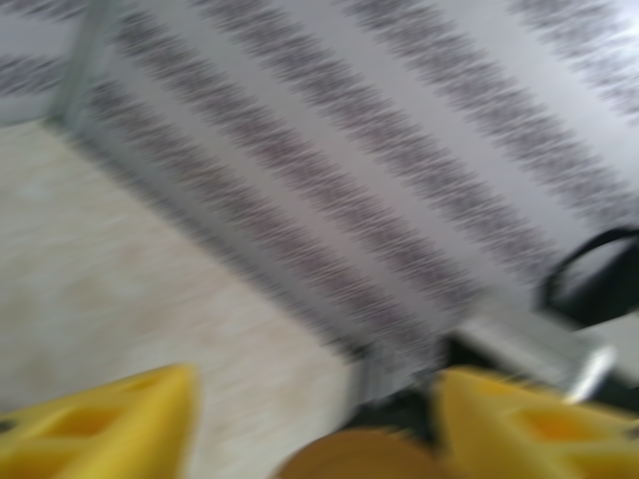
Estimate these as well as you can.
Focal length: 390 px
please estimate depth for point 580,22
~20.3 in
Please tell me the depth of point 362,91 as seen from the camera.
~23.8 in
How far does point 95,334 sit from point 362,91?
~19.7 in
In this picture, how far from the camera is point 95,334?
~18.1 in
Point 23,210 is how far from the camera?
~20.4 in
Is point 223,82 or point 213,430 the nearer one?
Point 213,430
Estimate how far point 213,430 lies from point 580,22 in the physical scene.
~27.7 in
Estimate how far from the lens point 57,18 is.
~22.9 in
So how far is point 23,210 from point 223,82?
~13.7 in
